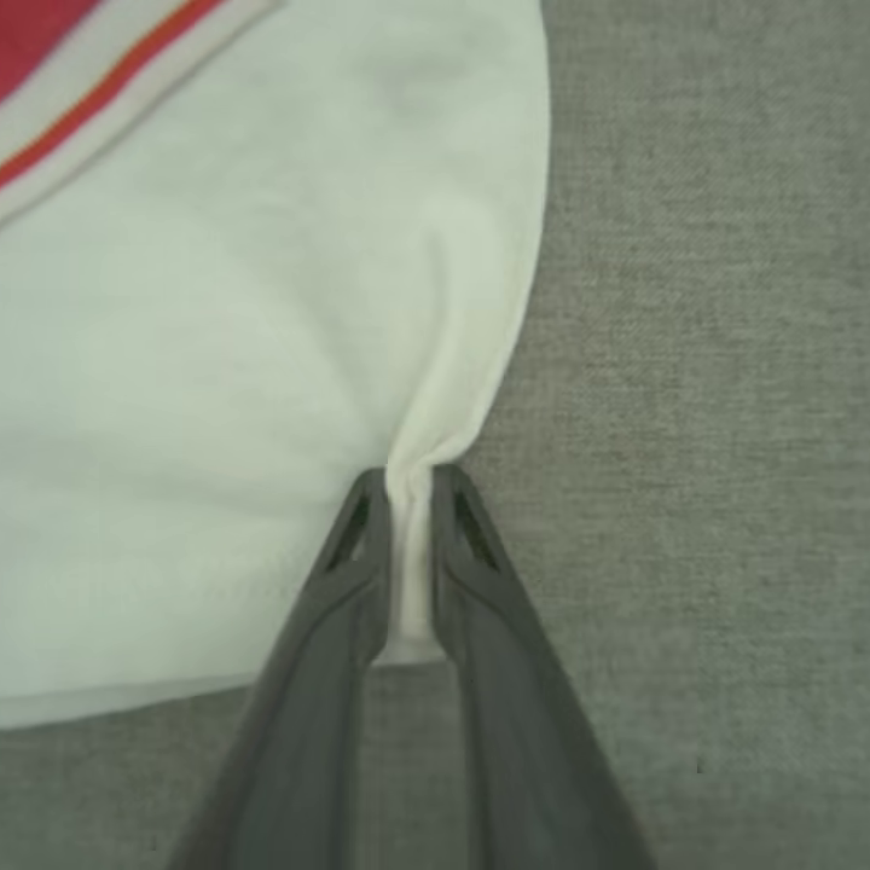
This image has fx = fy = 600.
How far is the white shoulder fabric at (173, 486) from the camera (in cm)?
9.4
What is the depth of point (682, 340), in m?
0.097
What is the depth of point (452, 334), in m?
0.094
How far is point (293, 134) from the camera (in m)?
0.096
